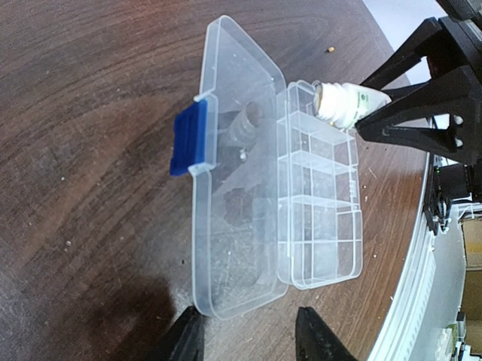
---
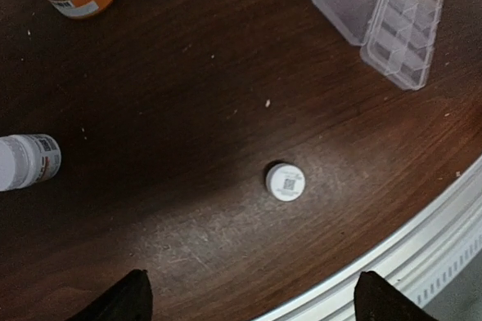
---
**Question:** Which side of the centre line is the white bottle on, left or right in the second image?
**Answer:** left

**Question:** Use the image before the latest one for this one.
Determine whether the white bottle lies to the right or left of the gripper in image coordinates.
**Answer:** right

